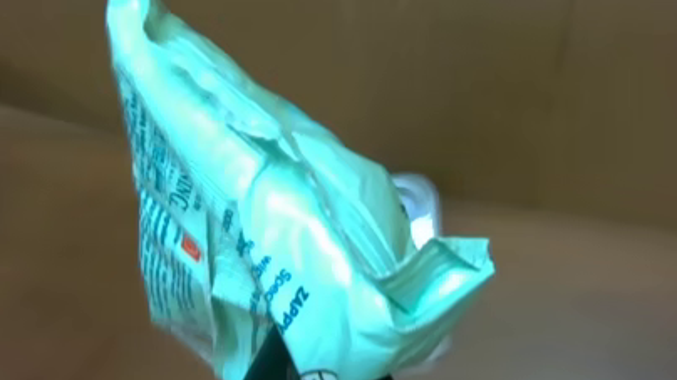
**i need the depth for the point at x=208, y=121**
Somewhere near 9.1 centimetres.

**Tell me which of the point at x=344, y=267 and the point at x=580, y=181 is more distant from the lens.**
The point at x=580, y=181 is the farther one.

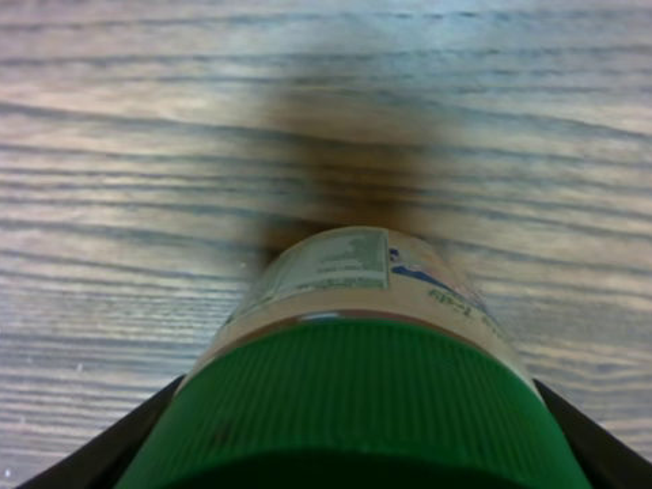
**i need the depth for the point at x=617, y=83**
Somewhere near 10.3 centimetres.

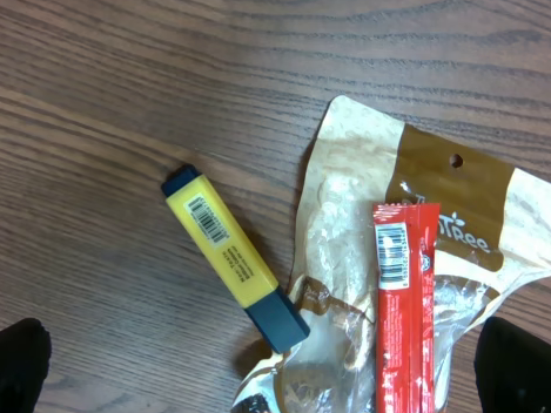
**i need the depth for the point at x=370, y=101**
Somewhere near 21.4 centimetres.

